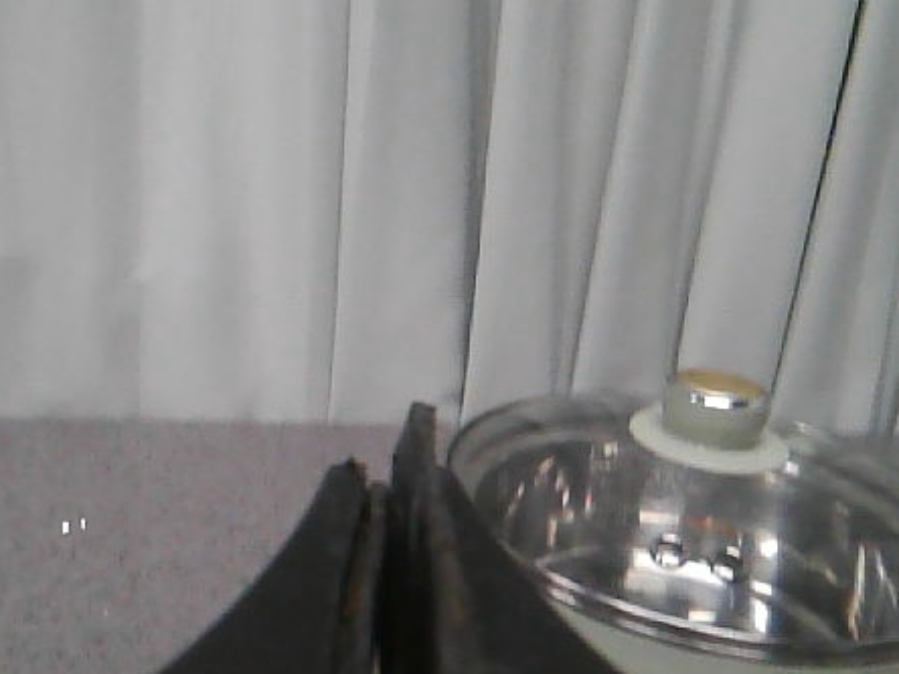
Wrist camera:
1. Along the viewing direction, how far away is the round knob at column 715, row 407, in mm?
approximately 432 mm
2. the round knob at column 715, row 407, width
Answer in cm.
approximately 4.3 cm
